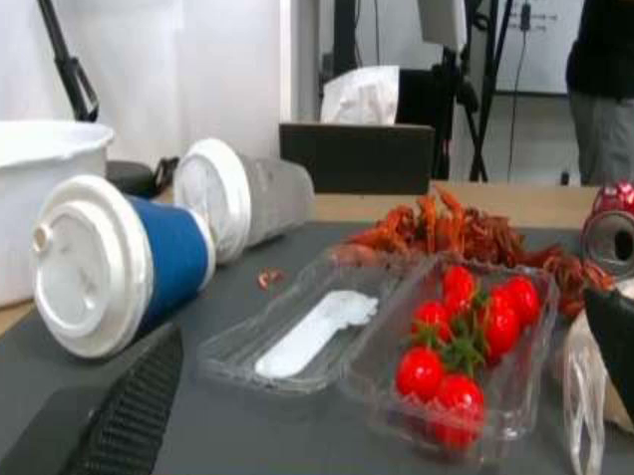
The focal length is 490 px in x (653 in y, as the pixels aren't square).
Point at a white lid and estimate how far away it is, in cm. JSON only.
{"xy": [92, 248], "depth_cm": 30.2}
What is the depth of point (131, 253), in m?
0.30
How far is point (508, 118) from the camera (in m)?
2.68
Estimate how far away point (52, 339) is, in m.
0.35
